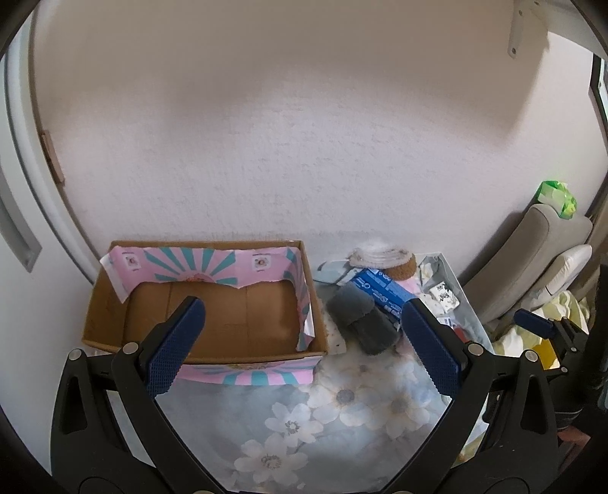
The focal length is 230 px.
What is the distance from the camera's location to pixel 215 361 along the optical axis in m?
0.265

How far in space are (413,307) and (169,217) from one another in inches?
13.32

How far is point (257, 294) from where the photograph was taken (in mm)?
430

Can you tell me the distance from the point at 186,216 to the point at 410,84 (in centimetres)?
36.2

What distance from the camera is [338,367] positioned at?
14.60 inches

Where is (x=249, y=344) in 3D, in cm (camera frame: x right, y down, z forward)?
(-9.3, 17.1, 37.2)

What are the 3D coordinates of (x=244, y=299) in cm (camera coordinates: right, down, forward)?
(-11.0, 10.0, 42.1)

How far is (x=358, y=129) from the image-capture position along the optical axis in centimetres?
26.5

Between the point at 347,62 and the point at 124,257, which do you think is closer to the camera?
the point at 347,62

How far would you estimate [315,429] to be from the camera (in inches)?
11.34

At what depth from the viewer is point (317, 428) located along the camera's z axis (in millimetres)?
289

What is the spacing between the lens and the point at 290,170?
0.294 m

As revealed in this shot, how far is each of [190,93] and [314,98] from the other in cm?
14.2

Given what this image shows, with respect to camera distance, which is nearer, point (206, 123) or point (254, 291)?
point (206, 123)

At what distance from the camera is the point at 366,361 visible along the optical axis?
38.2cm

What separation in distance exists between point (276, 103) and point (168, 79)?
5.11 inches
